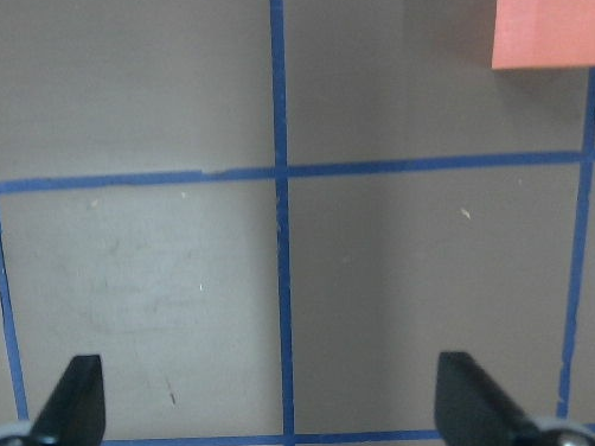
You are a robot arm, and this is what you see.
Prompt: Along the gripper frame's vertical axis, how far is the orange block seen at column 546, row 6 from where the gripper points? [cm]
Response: 13.7 centimeters up

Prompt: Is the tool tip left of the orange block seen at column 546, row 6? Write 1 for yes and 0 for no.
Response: 1

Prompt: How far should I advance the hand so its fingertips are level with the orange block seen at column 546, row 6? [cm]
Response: ~23.2 centimeters

